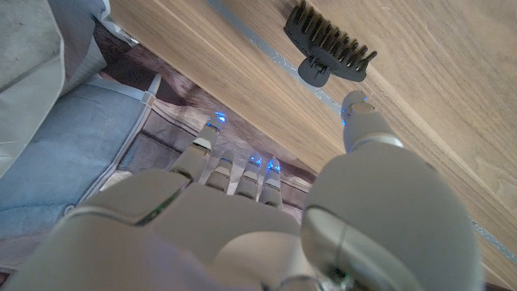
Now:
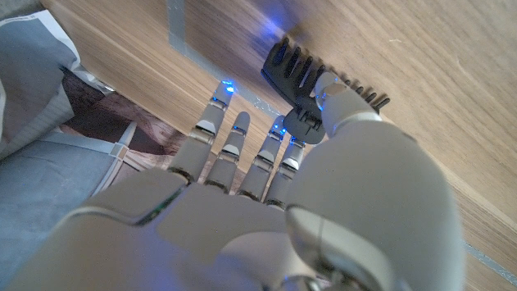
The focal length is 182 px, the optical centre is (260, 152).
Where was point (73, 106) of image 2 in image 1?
[104, 55]
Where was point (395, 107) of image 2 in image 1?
[383, 62]
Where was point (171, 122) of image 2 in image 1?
[191, 76]
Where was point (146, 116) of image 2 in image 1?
[168, 69]
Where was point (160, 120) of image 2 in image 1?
[180, 74]
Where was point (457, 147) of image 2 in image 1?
[425, 96]
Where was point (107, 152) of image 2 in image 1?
[139, 98]
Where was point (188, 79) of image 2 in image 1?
[216, 33]
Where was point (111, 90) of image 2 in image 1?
[136, 42]
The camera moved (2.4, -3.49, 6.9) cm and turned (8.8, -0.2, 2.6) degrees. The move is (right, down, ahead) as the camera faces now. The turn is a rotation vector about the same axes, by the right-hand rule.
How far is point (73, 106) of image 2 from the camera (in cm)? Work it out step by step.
Match in image 1: (104, 55)
Lens distortion: small, but non-square pixels can throw off triangulation
Depth by eye ~ 38.5 cm
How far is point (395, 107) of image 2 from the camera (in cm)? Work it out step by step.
Match in image 1: (383, 62)
Lens distortion: small, but non-square pixels can throw off triangulation
Depth by eye ~ 16.6 cm
